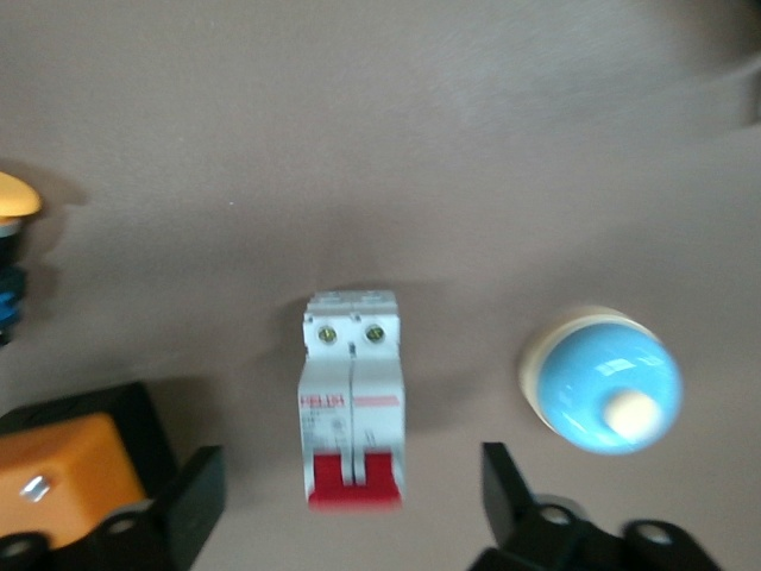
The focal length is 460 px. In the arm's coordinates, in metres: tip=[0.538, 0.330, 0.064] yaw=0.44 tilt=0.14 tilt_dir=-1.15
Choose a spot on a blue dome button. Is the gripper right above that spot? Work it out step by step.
Blue dome button: pixel (601, 394)
Where the gripper would land: (352, 454)
Offset right in the picture ≈ 0.099 m
Offset up in the picture ≈ 0.009 m
Picture right, in the arm's axes = (cos(yaw), sin(yaw)) = (cos(0.44), sin(0.44)) = (0.905, 0.426)
Picture up, in the arm's axes = (-sin(yaw), cos(yaw)) = (-0.426, 0.905)
Move = offset right × picture right + offset up × picture up = 0.099 × (0.905, 0.426) + 0.009 × (-0.426, 0.905) = (0.086, 0.050) m
New position = tip + move = (0.538, 0.330) + (0.086, 0.050) = (0.624, 0.380) m
Length of the move = √(0.086² + 0.050²) = 0.099 m
Lined up (within 0.02 m)? 0.099 ≥ 0.02, so no
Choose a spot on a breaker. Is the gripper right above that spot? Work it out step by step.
Breaker: pixel (351, 406)
Where the gripper would land: (352, 454)
Offset right in the picture ≈ 0.001 m
Offset up in the picture ≈ 0.022 m
Picture right, in the arm's axes = (cos(yaw), sin(yaw)) = (cos(0.44), sin(0.44)) = (0.905, 0.426)
Picture up, in the arm's axes = (-sin(yaw), cos(yaw)) = (-0.426, 0.905)
Move = offset right × picture right + offset up × picture up = 0.001 × (0.905, 0.426) + 0.022 × (-0.426, 0.905) = (-0.008, 0.020) m
New position = tip + move = (0.538, 0.330) + (-0.008, 0.020) = (0.530, 0.350) m
Length of the move = √((-0.008)² + 0.020²) = 0.022 m
Lined up (within 0.02 m)? 0.022 ≥ 0.02, so no
